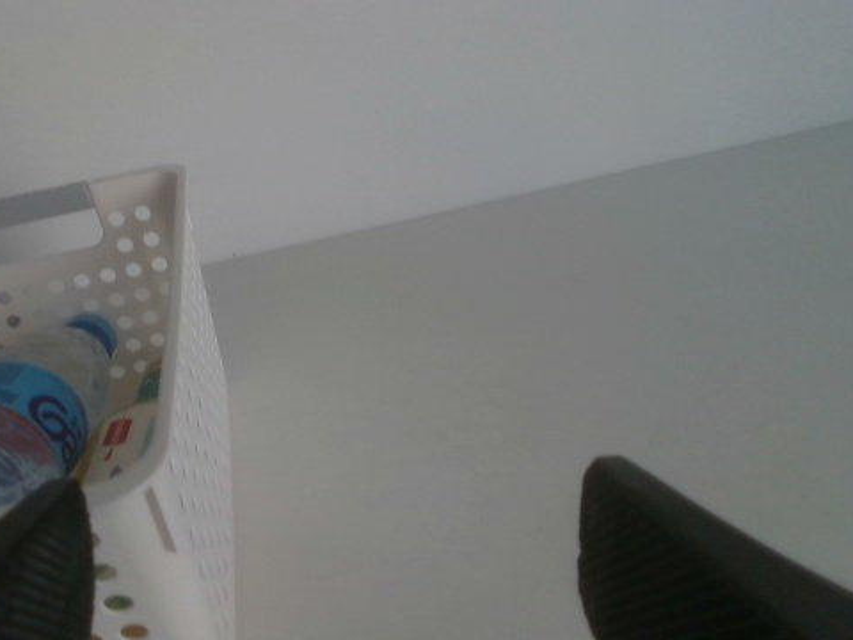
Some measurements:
| the green-white label seen at (127, 427) distance (gripper tips) | 13.5 inches. |
